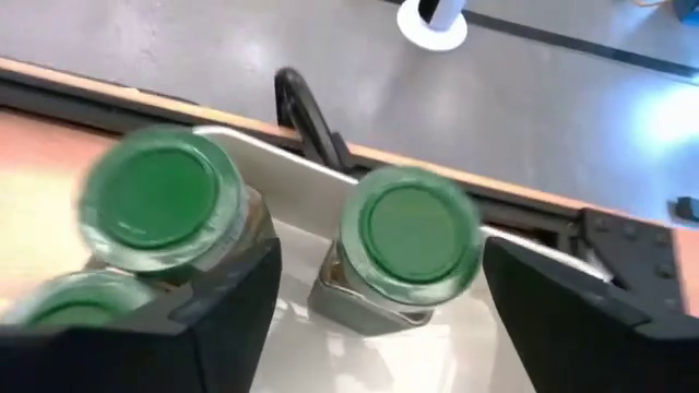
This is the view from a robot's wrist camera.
distance camera to the lid at (411, 222)	0.107 metres
Fingers up or down in cam image for the green-lidded jar at (173, 213)	up
finger alignment to the lid at (411, 222)	0.009 metres right / 0.010 metres up
depth to the green-lidded jar at (173, 213)	0.100 metres
lateral gap to the green-lidded jar at (173, 213)	0.060 metres left
